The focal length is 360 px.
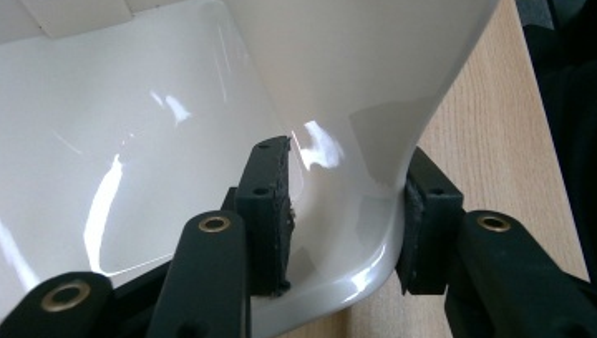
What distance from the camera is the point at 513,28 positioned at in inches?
7.27

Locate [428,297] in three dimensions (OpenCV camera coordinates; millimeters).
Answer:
(48, 47, 129)

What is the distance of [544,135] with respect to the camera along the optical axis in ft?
0.518

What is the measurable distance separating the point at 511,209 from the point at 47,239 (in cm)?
17.8

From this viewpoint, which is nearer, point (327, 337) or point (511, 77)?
point (327, 337)

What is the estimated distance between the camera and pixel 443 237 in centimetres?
8.3

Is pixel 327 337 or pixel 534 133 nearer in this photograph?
pixel 327 337

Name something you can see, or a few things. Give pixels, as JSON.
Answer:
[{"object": "glossy tray", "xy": [125, 169]}]

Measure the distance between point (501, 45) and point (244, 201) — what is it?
0.168m

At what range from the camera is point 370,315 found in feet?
0.414

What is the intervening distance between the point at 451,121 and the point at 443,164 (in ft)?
0.074

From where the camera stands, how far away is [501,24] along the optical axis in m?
0.186

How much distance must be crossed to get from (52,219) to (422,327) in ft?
0.461

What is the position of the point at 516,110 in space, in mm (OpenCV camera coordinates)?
(101, -27, 163)

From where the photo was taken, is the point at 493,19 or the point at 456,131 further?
the point at 493,19

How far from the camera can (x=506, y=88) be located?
0.553ft

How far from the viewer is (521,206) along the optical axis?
14.4 centimetres

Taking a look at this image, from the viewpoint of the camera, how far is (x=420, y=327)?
12.5 centimetres
